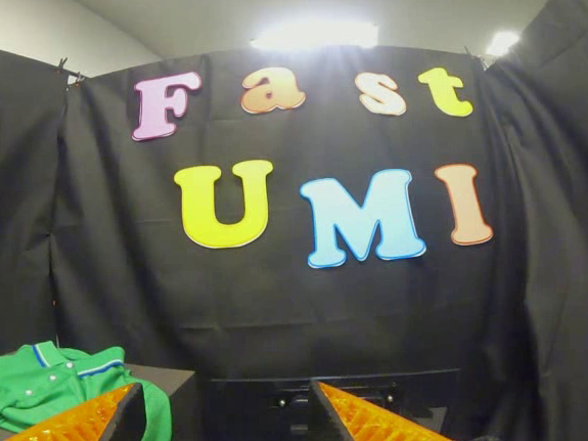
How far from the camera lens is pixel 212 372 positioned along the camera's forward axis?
92.6 cm

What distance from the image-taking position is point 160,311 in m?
0.96

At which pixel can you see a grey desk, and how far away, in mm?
[175,387], 381 mm

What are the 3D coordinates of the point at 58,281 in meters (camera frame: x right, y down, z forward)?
(-0.782, 0.220, 0.904)

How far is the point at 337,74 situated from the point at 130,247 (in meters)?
1.05

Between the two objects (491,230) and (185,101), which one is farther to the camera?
(185,101)

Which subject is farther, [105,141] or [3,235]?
[105,141]

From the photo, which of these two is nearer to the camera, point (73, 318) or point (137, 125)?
point (73, 318)

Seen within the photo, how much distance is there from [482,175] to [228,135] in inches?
35.57

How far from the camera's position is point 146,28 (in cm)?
212.8

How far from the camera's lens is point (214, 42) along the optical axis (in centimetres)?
248.8

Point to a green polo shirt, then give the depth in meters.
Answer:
(37, 387), 0.278 meters

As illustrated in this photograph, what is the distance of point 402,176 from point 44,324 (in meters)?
1.29

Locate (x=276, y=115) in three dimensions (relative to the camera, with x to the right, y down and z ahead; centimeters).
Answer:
(-4.9, -42.8, 113.3)

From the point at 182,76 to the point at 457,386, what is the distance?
1388mm

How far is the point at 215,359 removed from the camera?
36.79 inches

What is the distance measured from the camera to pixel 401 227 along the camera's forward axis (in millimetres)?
975

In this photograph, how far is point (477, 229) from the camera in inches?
38.87

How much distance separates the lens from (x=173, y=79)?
1.17 m
